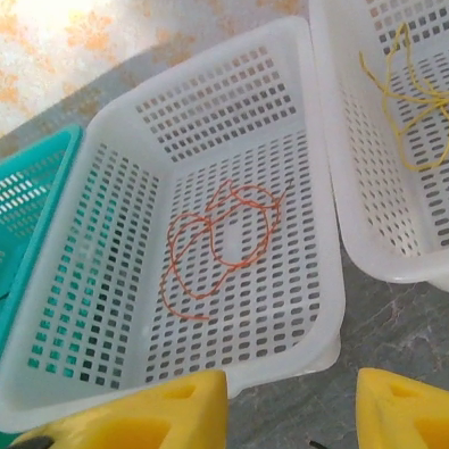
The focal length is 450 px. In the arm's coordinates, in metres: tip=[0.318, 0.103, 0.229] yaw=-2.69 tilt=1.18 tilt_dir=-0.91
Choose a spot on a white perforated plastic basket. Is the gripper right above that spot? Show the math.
White perforated plastic basket: at (329, 249)
Spot straight below the gripper: below the picture
Error right in the picture: about -0.030 m
Error up in the picture: about 0.112 m
Picture right, in the arm's axes = (cos(yaw), sin(yaw)) = (cos(-2.69), sin(-2.69)) = (-0.900, -0.436)
Picture up, in the arm's axes = (-sin(yaw), cos(yaw)) = (0.436, -0.900)
Move = error right * picture right + error up * picture up = -0.030 * (-0.900, -0.436) + 0.112 * (0.436, -0.900) = (0.076, -0.088) m
Target = tip + move = (0.318, 0.103) + (0.076, -0.088) = (0.394, 0.015) m
Distance to move = sqrt(0.076^2 + (-0.088)^2) = 0.116 m
Lined up (within 0.02 m)? 0.116 >= 0.02, so no
